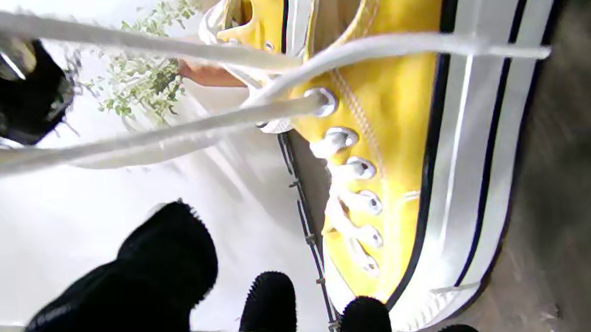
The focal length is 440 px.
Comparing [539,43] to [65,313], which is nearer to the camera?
[65,313]

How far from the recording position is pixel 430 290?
0.554ft

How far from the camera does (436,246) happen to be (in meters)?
0.156

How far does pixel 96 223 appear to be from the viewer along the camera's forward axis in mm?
446

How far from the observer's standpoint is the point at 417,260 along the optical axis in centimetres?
16.1

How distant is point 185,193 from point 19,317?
211mm

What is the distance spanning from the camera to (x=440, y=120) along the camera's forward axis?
0.440ft

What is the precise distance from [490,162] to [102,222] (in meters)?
0.407

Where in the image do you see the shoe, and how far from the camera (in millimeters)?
[387, 91], 136 millimeters

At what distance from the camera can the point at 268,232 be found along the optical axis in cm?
50.0

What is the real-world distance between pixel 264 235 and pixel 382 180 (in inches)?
14.07

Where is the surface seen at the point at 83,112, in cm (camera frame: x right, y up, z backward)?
(-24.6, 6.2, -49.1)

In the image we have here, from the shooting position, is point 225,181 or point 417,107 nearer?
point 417,107

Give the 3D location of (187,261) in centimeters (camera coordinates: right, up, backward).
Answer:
(-1.8, -1.6, -7.1)

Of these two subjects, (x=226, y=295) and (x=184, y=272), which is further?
(x=226, y=295)

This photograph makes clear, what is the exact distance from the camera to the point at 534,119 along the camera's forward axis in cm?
15.0

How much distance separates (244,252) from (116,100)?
0.765ft

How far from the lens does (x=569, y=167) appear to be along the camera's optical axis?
0.141m
